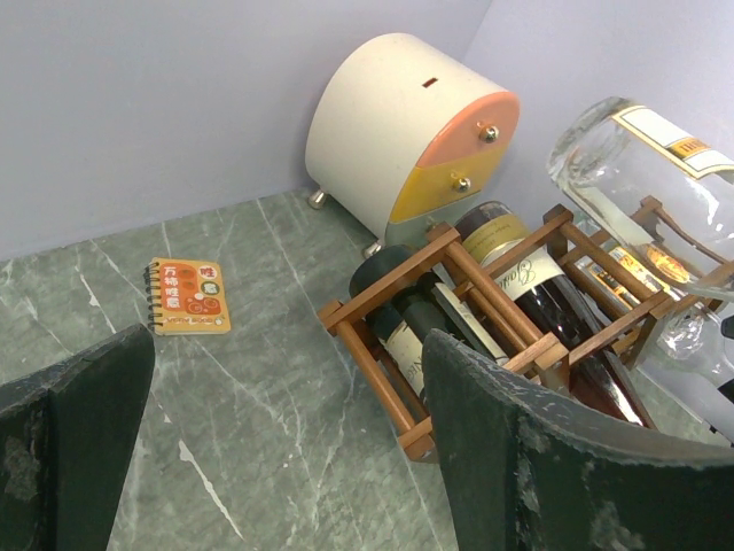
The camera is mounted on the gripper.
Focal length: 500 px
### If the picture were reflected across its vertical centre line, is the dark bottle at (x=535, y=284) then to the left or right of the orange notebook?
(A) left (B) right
A

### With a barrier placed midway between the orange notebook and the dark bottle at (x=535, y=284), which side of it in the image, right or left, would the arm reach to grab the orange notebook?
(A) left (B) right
A

